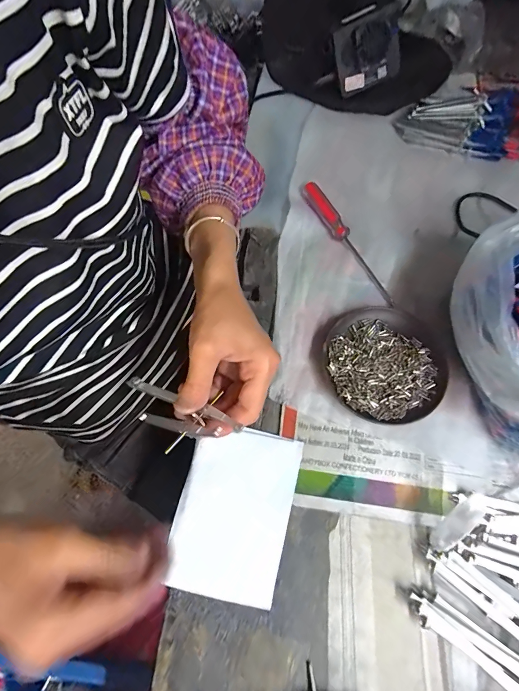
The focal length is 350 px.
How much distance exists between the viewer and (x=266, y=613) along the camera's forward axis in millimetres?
273

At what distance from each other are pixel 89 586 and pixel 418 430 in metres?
0.284

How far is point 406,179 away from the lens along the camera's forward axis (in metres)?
0.459

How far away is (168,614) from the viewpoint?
0.891 feet

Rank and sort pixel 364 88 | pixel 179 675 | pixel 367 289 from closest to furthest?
pixel 179 675 → pixel 367 289 → pixel 364 88

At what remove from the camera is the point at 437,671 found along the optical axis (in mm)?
260

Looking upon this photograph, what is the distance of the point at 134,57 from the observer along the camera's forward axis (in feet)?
0.746

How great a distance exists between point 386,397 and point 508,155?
1.272ft

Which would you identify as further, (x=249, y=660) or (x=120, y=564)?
(x=249, y=660)

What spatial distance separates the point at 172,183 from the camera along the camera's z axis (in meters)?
0.324

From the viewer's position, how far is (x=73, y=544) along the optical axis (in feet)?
0.679

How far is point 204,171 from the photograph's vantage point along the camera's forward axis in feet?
1.027

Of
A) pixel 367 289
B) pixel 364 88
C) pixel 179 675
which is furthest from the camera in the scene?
pixel 364 88

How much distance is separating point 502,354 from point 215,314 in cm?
22.6

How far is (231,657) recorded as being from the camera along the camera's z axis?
262mm

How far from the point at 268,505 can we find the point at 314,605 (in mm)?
81

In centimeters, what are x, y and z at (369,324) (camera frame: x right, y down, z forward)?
(11.4, -2.2, 35.7)

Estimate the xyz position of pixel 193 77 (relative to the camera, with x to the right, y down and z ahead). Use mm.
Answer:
(-52, -214, 275)

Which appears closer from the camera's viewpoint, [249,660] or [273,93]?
[249,660]

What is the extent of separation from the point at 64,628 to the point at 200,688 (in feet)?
0.426

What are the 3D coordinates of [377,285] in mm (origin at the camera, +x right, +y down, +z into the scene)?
(131, -66, 384)

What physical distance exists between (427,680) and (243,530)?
6.72 inches

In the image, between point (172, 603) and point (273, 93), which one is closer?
point (172, 603)
